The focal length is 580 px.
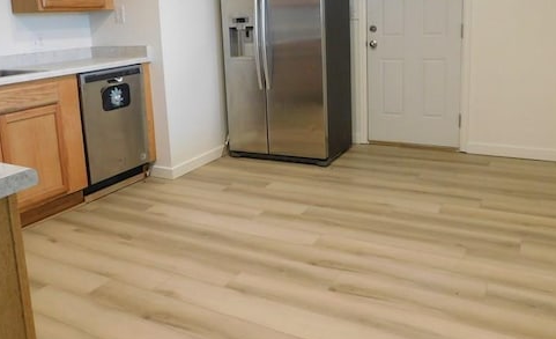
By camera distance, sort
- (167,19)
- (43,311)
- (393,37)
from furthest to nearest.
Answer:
(393,37) → (167,19) → (43,311)

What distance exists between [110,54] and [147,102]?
1.70 ft

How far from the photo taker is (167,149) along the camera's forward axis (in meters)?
4.26

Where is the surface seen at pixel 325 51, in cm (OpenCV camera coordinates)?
(35, -89, 434)

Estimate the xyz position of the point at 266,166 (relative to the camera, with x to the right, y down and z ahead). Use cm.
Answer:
(-9, -3, 460)

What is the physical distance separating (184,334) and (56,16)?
284cm

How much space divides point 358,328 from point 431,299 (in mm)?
405

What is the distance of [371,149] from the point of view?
16.5 feet

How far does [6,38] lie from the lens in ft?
12.4

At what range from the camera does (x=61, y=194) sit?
357 centimetres

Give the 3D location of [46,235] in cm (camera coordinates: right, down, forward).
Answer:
(-133, 38, 326)

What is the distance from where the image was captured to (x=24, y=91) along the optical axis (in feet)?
10.6

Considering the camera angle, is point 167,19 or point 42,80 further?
point 167,19

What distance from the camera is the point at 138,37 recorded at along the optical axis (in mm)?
4160

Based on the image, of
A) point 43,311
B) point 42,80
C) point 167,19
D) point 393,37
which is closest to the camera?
point 43,311

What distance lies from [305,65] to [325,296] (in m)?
2.32

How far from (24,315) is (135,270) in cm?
166

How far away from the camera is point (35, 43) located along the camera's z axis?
13.0ft

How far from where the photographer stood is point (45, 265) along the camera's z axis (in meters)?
2.87

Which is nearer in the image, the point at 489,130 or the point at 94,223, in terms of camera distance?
the point at 94,223

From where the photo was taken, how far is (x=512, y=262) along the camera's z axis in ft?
9.23

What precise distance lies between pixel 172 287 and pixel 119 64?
1858mm
